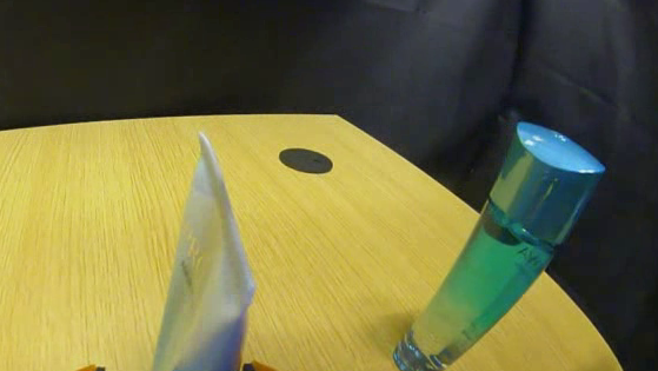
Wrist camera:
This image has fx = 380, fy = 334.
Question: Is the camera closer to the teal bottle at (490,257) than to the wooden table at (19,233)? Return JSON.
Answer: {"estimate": true}

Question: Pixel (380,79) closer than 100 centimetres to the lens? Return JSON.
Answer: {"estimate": true}

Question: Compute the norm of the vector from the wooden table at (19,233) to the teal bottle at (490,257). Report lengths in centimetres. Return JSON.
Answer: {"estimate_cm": 25.7}

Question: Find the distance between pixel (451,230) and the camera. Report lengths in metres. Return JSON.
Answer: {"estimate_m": 0.319}

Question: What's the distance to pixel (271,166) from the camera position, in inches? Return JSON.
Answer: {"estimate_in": 13.0}

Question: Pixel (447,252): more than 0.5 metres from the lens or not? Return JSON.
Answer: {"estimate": false}

